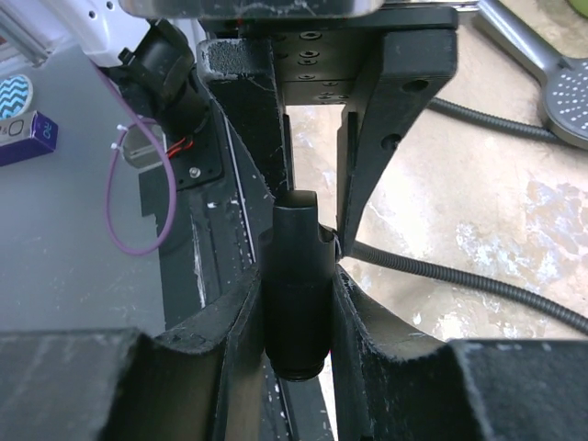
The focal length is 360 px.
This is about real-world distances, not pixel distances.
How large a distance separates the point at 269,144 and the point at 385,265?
10.30 inches

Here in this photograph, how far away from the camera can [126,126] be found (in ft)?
1.688

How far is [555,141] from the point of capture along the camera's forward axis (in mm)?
369

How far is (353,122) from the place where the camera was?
0.143m

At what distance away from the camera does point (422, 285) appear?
0.356 meters

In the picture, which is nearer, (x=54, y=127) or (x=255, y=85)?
(x=255, y=85)

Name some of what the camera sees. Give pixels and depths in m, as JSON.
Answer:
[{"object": "dark threaded fitting", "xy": [299, 262], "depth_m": 0.109}]

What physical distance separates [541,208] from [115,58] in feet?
1.436

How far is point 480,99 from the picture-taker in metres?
0.412

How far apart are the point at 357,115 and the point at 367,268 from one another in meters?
0.257

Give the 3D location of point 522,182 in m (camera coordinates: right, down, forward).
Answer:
(0.227, -0.045, 0.369)

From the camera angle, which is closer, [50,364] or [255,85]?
[50,364]

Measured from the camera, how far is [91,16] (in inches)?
12.40

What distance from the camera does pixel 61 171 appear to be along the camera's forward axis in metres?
0.512

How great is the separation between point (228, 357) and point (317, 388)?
31.5 cm

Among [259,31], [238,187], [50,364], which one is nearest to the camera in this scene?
[50,364]

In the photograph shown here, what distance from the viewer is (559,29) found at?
0.420 meters

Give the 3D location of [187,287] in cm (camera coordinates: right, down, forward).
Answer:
(-12.7, 6.8, 40.4)
